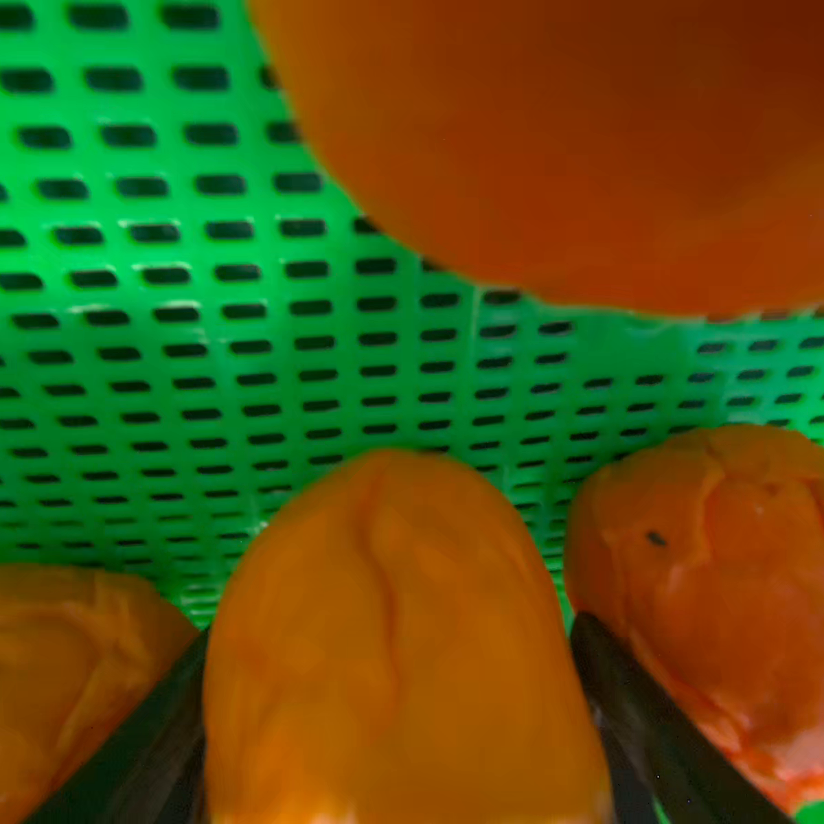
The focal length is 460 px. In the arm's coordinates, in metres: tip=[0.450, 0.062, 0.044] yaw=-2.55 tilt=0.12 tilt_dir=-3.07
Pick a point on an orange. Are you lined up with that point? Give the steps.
Orange: at (393, 696)
Going straight down, the gripper lands at: (383, 544)
Gap right in the picture ≈ -0.002 m
Gap up in the picture ≈ 0.027 m, after correcting for the viewing angle (in raw pixels, the point is below the landing spot)
Picture right, in the arm's axes = (cos(yaw), sin(yaw)) = (cos(-2.55), sin(-2.55)) = (-0.830, -0.558)
Picture up, in the arm's axes = (-sin(yaw), cos(yaw)) = (0.558, -0.830)
Move = gap right × picture right + gap up × picture up = -0.002 × (-0.830, -0.558) + 0.027 × (0.558, -0.830) = (0.017, -0.021) m
Target = tip + move = (0.450, 0.062) + (0.017, -0.021) = (0.467, 0.041) m
Distance to move = √(0.017² + (-0.021)²) = 0.027 m
Lined up (within 0.02 m)? 0.027 ≥ 0.02, so no
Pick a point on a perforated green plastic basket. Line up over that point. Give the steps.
Perforated green plastic basket: at (77, 321)
Going straight down, the gripper lands at: (383, 544)
Gap right in the picture ≈ -0.056 m
Gap up in the picture ≈ 0.060 m
Picture right, in the arm's axes = (cos(yaw), sin(yaw)) = (cos(-2.55), sin(-2.55)) = (-0.830, -0.558)
Picture up, in the arm's axes = (-sin(yaw), cos(yaw)) = (0.558, -0.830)
Move = gap right × picture right + gap up × picture up = -0.056 × (-0.830, -0.558) + 0.060 × (0.558, -0.830) = (0.080, -0.019) m
Target = tip + move = (0.450, 0.062) + (0.080, -0.019) = (0.530, 0.043) m
Distance to move = √(0.080² + (-0.019)²) = 0.082 m
Lined up before moving (within 0.02 m)? 0.082 ≥ 0.02, so no
